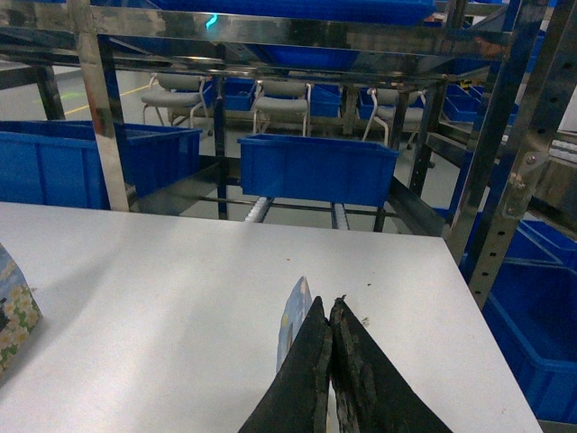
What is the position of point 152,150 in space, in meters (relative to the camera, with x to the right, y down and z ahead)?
(-0.375, -0.193, 0.947)

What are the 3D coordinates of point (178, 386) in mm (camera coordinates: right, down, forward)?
(-119, 164, 363)

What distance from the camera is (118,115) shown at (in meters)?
0.615

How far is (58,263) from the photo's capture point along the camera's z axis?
21.22 inches

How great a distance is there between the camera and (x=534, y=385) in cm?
71.4

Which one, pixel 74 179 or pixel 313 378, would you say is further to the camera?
pixel 74 179

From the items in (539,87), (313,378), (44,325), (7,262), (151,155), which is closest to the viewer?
(313,378)

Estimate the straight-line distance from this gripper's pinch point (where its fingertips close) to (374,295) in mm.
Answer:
424

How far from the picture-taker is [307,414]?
0.062 meters

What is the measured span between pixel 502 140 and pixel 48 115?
4.802ft

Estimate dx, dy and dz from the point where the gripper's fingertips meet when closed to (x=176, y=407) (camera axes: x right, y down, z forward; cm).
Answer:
(-12.4, 15.3, 24.3)

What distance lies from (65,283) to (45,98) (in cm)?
114.6

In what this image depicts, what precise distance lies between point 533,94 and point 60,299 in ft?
2.419

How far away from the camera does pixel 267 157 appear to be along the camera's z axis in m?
1.040

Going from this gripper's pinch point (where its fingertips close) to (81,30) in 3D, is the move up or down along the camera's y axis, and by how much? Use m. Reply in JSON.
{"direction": "up", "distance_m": 0.310}

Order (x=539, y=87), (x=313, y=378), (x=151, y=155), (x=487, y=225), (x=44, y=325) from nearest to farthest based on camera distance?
(x=313, y=378), (x=44, y=325), (x=539, y=87), (x=487, y=225), (x=151, y=155)

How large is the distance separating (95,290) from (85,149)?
1.187ft

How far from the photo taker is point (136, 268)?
0.534 m

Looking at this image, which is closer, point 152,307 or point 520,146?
point 152,307

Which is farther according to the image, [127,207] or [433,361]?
[127,207]

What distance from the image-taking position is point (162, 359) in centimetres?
39.2

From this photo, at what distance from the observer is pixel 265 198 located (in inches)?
42.28

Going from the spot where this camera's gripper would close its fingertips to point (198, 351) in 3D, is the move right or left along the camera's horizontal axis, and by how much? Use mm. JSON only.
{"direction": "left", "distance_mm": 118}

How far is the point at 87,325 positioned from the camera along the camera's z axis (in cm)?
43.0

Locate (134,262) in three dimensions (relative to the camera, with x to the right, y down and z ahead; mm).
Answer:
(-244, 59, 545)

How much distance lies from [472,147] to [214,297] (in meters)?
0.465

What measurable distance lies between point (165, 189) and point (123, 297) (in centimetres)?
44.6
